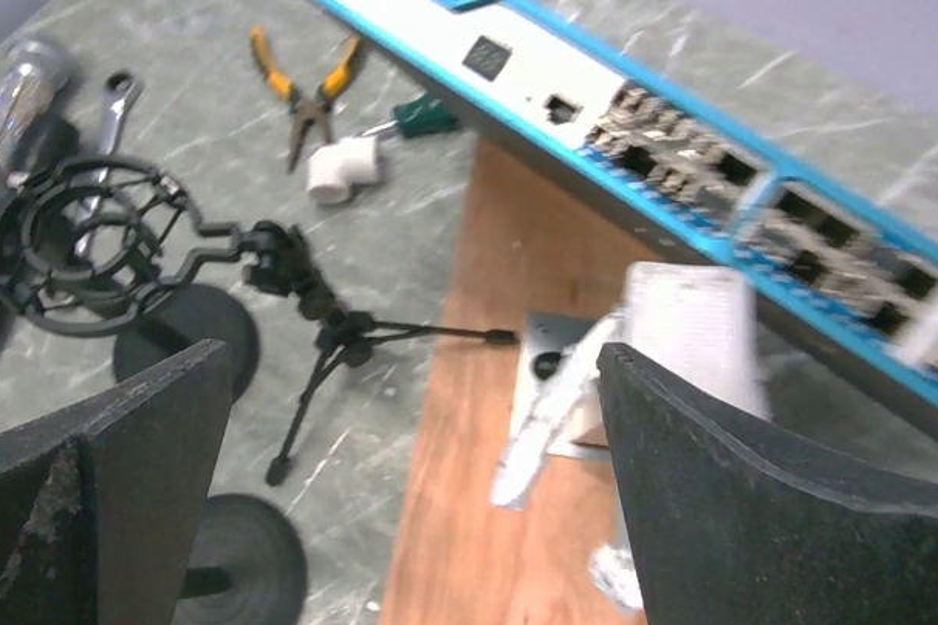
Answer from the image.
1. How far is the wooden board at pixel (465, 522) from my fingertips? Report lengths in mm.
~331 mm.
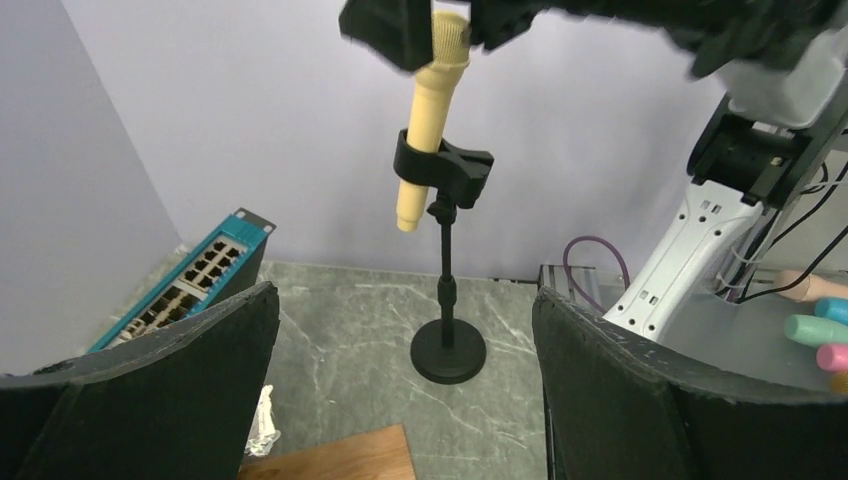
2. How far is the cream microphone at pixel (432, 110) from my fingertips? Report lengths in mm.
~270 mm.
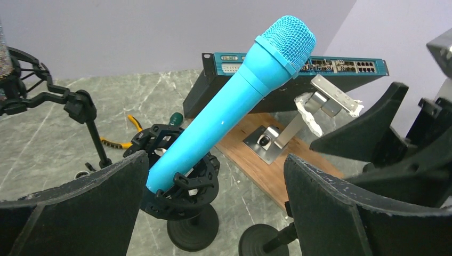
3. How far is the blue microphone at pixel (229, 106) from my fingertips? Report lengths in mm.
~71 mm.
